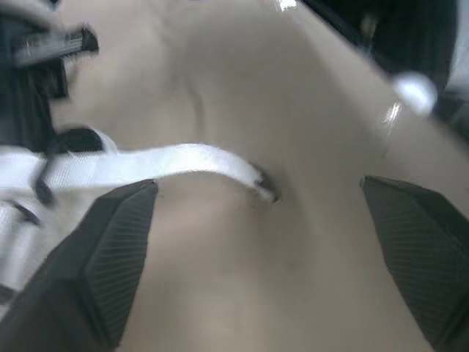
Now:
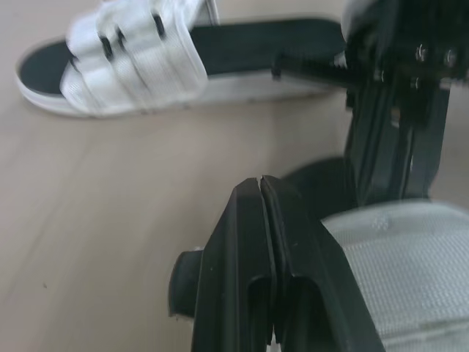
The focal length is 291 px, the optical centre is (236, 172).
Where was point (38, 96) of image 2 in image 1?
out of view
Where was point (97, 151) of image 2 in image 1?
out of view
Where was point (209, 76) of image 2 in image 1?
out of view
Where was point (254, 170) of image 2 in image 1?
out of view
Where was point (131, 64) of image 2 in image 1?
out of view
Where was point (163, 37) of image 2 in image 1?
out of view
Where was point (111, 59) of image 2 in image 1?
out of view
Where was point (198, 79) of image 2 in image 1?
out of view
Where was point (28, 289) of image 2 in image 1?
out of view
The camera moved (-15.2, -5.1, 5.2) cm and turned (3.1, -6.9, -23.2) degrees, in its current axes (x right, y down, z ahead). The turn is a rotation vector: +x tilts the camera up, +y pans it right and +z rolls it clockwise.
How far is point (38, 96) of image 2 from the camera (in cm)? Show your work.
In image 1: out of view, so can't triangulate
Depth by eye ≈ 19.8 cm
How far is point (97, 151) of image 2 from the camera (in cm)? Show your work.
In image 1: out of view, so can't triangulate
Depth by eye ≈ 19.5 cm
